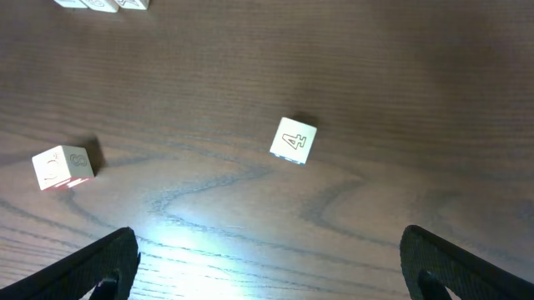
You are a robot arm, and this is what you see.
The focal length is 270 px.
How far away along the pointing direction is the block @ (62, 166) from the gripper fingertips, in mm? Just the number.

130

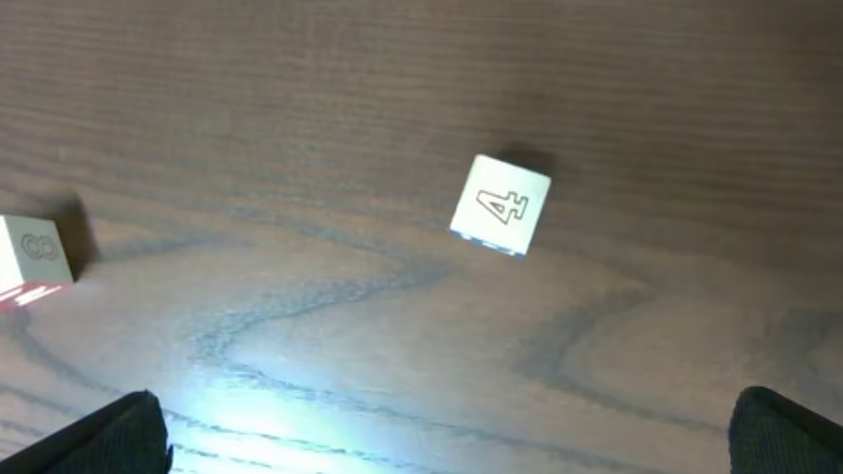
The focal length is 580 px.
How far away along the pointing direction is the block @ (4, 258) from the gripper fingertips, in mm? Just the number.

131

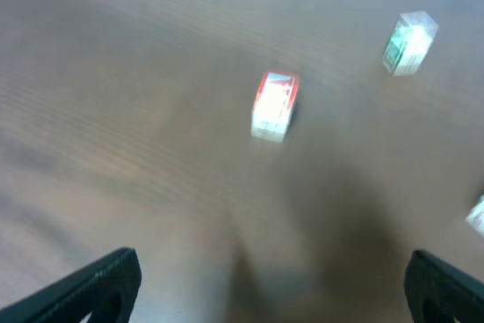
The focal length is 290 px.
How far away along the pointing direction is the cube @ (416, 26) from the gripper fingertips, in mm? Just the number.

261

